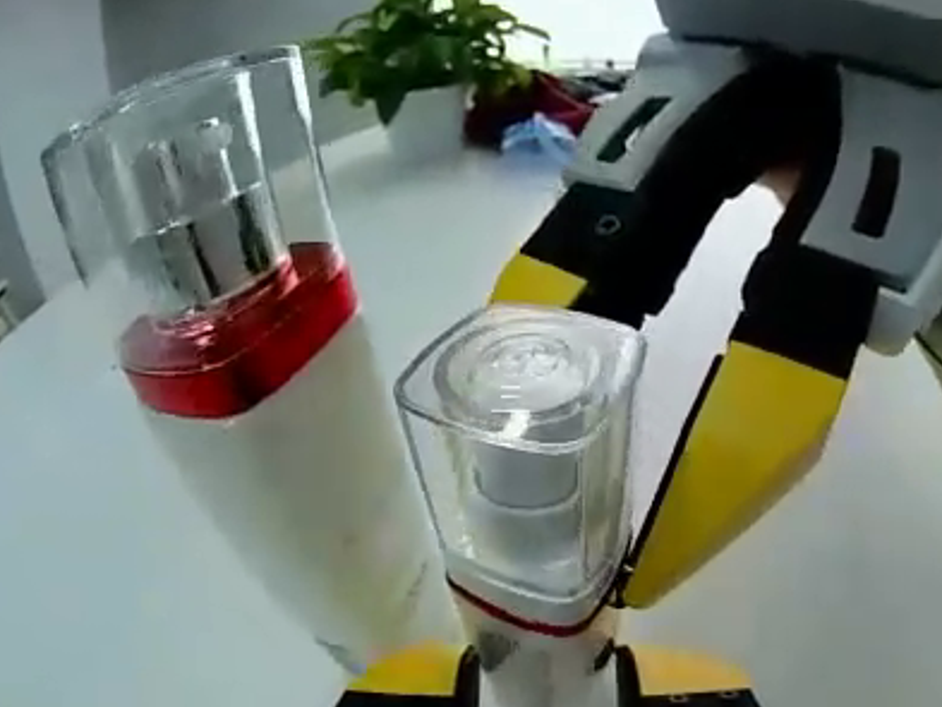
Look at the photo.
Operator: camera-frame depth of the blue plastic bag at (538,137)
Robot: Roughly 23.5 in.
